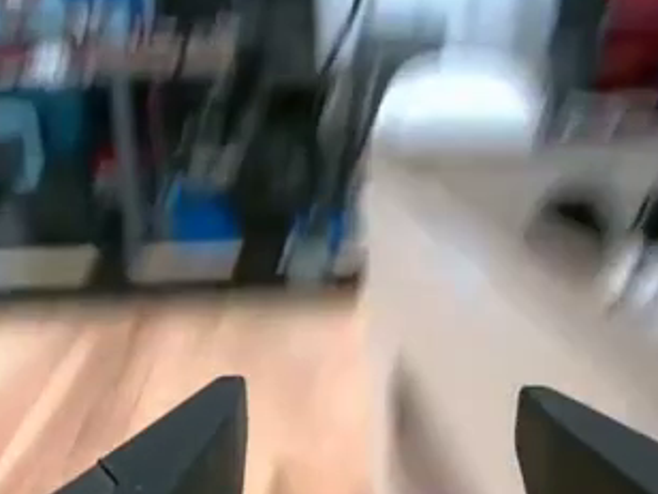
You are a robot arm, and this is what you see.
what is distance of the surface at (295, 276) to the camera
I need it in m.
0.772 m
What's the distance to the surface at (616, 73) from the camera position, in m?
3.450 m
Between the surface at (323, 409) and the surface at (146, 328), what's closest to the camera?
the surface at (323, 409)
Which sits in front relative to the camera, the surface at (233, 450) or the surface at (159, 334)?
the surface at (233, 450)
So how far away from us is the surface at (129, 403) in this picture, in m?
0.536 m
